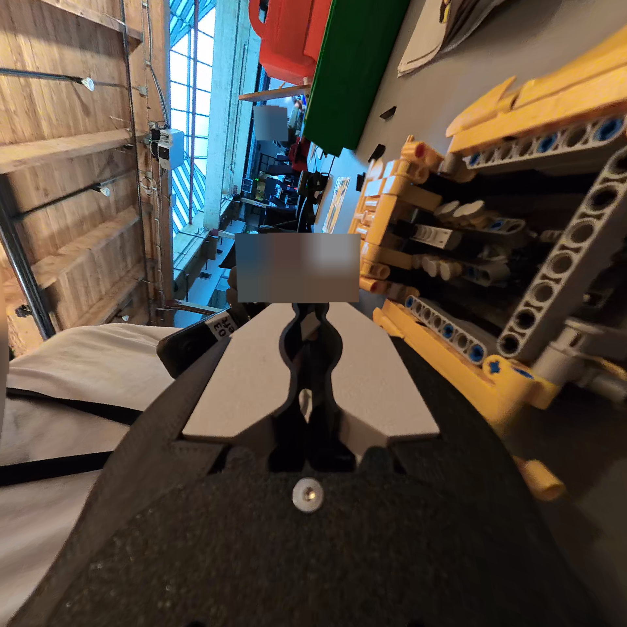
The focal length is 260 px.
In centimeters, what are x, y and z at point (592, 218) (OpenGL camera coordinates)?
(6.7, 2.3, -6.3)

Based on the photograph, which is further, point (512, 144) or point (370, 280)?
point (370, 280)

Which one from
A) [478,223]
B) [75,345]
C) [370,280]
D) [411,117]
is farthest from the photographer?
[75,345]

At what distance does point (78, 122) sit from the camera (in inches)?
129.61

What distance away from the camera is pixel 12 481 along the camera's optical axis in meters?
0.222

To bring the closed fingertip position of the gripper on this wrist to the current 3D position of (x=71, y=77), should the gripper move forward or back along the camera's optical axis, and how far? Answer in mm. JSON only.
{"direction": "forward", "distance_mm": 2868}

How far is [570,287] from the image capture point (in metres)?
0.065

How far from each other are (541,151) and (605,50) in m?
0.023

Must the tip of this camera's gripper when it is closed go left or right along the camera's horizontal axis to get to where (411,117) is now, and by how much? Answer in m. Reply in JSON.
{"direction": "right", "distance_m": 0.107}

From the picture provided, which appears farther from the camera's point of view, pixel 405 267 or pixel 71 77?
pixel 71 77

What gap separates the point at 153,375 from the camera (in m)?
0.354

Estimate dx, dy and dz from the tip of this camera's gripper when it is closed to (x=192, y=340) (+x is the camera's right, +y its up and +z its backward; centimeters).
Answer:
(-11.7, -4.1, -10.4)

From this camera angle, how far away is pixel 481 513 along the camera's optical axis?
50 millimetres

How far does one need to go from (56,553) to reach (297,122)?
4.093 metres

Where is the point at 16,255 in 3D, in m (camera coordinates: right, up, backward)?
(-2.794, 0.545, -2.475)

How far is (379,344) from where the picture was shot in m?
0.092

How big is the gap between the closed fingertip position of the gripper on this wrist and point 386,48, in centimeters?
47.6

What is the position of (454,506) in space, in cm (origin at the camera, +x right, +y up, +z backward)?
(2.6, -3.5, -4.8)

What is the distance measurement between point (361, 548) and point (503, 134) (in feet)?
0.411

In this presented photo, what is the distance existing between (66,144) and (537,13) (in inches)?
176.83

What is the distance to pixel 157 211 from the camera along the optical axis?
4.902 m

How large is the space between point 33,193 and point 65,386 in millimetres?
4129

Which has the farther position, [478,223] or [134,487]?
[478,223]

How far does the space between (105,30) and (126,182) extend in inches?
72.19

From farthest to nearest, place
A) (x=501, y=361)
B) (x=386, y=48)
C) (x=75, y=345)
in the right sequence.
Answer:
(x=386, y=48) > (x=75, y=345) > (x=501, y=361)

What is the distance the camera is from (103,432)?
0.280m

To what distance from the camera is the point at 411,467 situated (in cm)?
5.8
